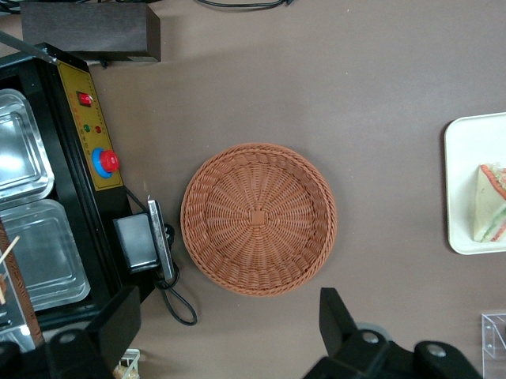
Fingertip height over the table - 0.460 m
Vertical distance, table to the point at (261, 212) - 0.018 m
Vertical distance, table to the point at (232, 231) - 0.015 m
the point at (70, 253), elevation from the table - 0.107 m
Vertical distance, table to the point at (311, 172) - 0.060 m
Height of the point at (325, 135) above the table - 0.000 m
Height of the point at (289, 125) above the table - 0.000 m
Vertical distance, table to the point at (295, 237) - 0.016 m
